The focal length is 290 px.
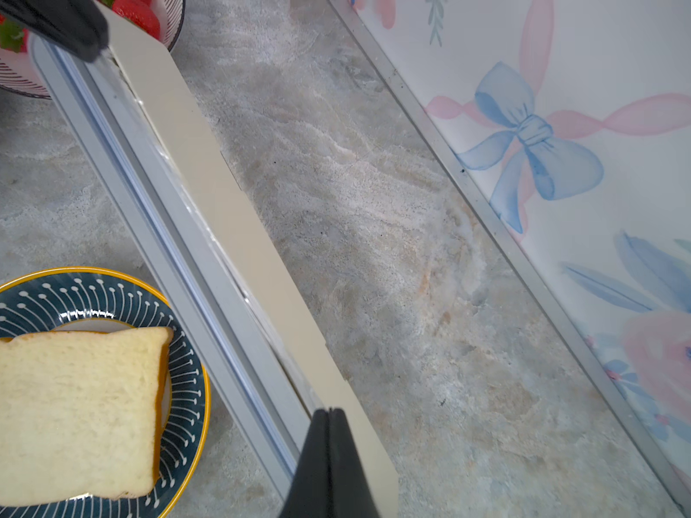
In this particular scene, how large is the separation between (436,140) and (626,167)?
182 millimetres

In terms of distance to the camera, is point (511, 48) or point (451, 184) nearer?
point (511, 48)

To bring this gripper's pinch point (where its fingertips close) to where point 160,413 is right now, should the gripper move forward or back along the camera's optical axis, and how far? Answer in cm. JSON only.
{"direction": "forward", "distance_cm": 13.3}

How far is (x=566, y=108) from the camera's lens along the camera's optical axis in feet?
0.860

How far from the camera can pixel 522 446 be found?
324 millimetres

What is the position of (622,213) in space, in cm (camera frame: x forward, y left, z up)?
(27.1, -25.1, 3.9)

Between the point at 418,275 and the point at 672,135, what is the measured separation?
8.52 inches

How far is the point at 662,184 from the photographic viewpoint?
0.239 meters

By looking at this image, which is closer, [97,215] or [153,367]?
[153,367]

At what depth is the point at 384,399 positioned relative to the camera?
0.298 metres

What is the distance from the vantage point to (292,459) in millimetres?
100

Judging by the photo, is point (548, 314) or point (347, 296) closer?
point (347, 296)

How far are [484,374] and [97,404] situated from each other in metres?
0.359

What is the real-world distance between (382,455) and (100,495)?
0.252 metres

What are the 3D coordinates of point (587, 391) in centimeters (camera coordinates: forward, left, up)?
(35.2, -28.7, -14.6)

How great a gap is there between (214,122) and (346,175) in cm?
14.8

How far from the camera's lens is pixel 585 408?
34.9 cm

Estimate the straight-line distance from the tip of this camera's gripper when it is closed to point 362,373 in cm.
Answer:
21.0

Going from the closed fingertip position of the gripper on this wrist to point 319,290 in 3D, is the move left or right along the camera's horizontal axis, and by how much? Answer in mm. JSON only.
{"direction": "left", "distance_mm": 25}

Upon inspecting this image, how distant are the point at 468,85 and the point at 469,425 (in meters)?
0.342

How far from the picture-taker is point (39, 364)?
20.5 centimetres

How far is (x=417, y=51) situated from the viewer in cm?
34.5

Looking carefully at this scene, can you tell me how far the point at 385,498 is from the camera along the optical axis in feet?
0.206

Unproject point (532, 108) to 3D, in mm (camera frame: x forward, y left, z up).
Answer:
(282, -178, 134)

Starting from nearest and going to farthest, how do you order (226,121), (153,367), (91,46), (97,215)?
(91,46)
(153,367)
(97,215)
(226,121)

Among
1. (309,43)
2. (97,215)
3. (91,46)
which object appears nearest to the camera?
(91,46)

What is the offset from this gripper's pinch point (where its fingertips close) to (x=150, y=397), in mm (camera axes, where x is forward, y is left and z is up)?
(125, 149, -50)
